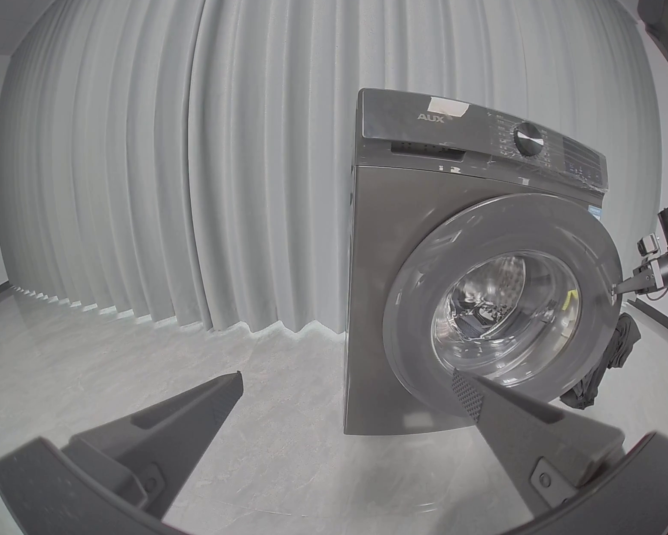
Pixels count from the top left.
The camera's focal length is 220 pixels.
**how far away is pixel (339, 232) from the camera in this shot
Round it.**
34 inches

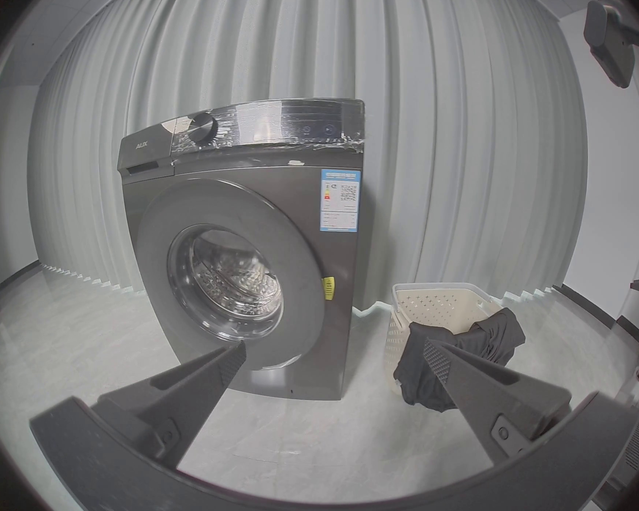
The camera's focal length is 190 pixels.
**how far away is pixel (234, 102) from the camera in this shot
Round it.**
27 inches

